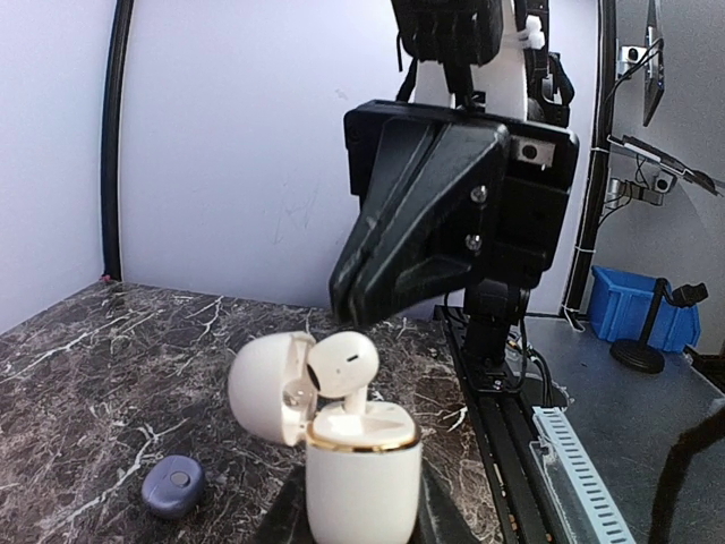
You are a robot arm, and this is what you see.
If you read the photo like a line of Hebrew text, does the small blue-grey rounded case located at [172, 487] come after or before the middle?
After.
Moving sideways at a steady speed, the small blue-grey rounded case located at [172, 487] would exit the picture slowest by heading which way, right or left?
Right.
